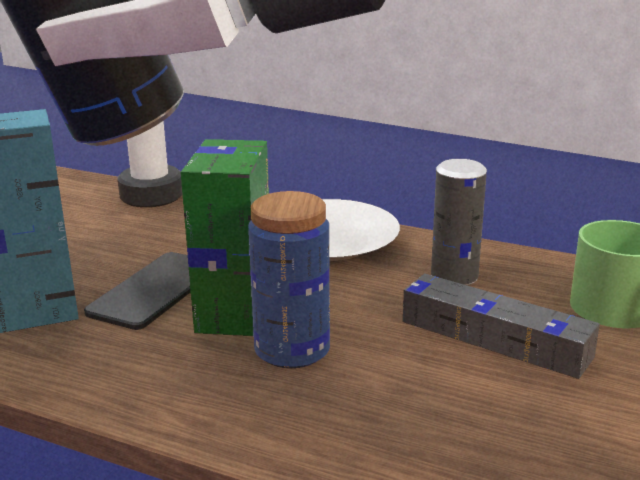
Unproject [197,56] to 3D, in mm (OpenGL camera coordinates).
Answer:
(-754, 1129, -5149)

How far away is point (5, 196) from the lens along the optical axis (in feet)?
2.596

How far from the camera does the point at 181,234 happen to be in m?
1.060

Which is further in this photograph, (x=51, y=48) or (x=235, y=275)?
(x=235, y=275)

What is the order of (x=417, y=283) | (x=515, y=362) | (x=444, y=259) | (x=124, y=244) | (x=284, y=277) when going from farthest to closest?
(x=124, y=244)
(x=444, y=259)
(x=417, y=283)
(x=515, y=362)
(x=284, y=277)

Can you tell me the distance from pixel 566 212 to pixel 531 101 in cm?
91.3

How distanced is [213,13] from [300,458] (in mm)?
416

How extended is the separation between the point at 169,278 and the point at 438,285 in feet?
0.984

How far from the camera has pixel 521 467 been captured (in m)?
0.652

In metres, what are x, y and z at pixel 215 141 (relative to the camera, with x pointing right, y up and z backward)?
(-0.106, 0.100, -0.846)

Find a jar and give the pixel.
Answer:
(290, 278)

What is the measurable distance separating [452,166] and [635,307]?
232 millimetres

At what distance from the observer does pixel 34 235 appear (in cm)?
81.6

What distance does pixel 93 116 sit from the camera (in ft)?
1.404

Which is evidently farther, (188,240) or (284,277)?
(188,240)

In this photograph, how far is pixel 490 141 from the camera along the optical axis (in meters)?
4.352

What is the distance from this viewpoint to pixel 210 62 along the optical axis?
5.115 m

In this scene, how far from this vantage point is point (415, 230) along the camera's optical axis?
3.493ft

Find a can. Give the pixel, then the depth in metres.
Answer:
(458, 220), 0.886 metres
